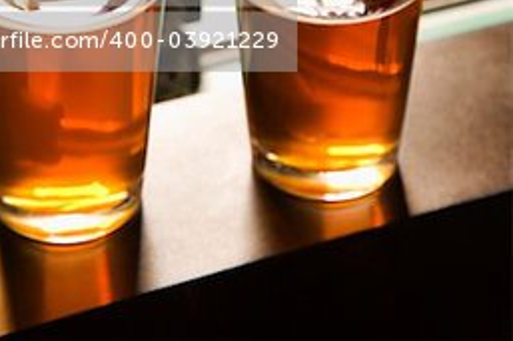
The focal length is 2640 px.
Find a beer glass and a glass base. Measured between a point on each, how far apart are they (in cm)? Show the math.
Beer glass: at (60, 8), depth ≈ 103.8 cm
Glass base: at (66, 220), depth ≈ 108.3 cm
Difference in the image plane ≈ 8.9 cm
Depth difference = 108.3 − 103.8 = 4.5 cm
Total distance = √(difference in the image plane² + depth difference²) = √(8.9² + 4.5²) = 10.0 cm
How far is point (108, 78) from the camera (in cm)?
104.1
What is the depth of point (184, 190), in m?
1.13
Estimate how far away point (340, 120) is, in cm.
108.5
